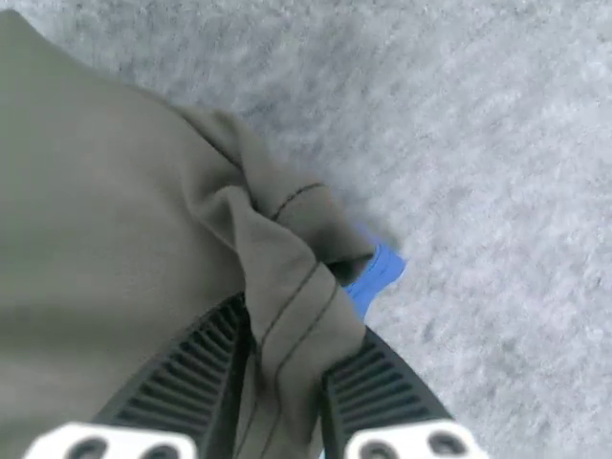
### How far from the camera would you say the point at (166, 401) is? [m] A rough figure will do.
0.09

### What's the distance to the olive shirt at (106, 249) from the camera position? [m] A rough figure will do.
0.15

### Would you say the point at (552, 366) is behind the point at (39, 121), depth-wise, from the camera's view?
Yes.

### Give me the range from the camera to the point at (375, 111). [m] A rough figure will do.
0.22

